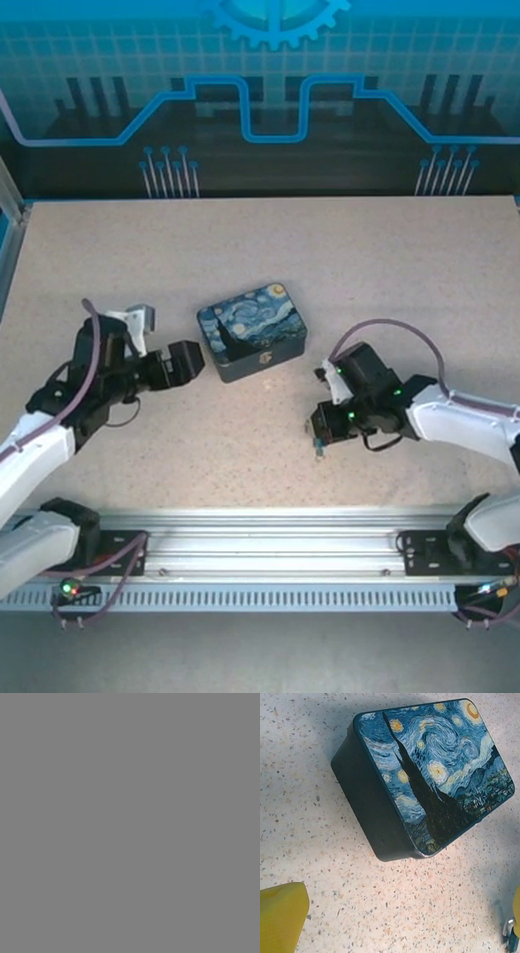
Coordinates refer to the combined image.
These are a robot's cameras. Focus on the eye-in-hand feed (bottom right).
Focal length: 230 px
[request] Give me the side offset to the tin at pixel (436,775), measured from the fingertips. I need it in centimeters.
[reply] 2.4 centimeters right.
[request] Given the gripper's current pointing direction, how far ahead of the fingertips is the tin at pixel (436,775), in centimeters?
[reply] 13.5 centimeters.
